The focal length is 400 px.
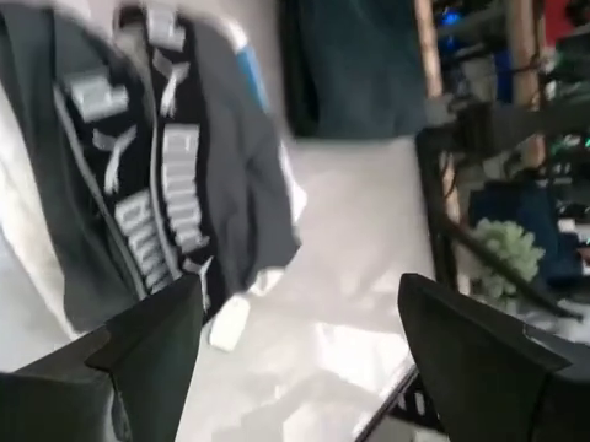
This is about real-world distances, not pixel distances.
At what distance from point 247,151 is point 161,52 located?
0.084 meters

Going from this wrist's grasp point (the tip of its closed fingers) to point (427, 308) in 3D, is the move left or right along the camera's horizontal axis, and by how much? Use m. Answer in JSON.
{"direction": "right", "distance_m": 0.029}

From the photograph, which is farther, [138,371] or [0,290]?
[0,290]

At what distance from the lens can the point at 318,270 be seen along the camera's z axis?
498 mm

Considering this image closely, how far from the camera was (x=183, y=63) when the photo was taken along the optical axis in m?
0.228

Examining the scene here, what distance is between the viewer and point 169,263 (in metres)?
0.226

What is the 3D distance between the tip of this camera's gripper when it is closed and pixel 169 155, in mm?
148

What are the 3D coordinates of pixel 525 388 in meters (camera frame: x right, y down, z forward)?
(0.036, 0.026, 0.064)

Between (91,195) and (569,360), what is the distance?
214mm

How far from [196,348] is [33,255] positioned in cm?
21.1

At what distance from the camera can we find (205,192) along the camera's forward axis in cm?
24.4

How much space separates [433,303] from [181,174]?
17.7cm

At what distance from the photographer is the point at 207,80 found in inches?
9.47

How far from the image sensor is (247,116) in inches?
10.82

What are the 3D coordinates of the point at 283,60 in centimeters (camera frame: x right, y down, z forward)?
(-1.5, -18.7, 46.5)

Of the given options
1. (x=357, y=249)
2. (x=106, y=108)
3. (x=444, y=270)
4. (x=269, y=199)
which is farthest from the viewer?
(x=444, y=270)

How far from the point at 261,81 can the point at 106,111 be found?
0.257 meters

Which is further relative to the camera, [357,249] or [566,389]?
[357,249]

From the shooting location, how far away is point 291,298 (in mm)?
454

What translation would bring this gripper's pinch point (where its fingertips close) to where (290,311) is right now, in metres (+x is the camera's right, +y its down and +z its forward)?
(-0.007, 0.082, 0.341)

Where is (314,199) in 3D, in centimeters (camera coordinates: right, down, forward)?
(2.2, -2.6, 49.8)

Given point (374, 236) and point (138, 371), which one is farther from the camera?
point (374, 236)

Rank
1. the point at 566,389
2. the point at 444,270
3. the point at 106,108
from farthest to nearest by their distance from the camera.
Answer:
the point at 444,270, the point at 106,108, the point at 566,389

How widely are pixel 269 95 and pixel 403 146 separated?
1.150ft

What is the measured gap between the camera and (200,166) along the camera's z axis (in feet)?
0.788

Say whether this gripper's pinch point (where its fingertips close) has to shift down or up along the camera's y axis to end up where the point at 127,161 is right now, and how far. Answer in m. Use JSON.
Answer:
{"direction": "up", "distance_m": 0.053}

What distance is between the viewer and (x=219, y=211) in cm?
25.1
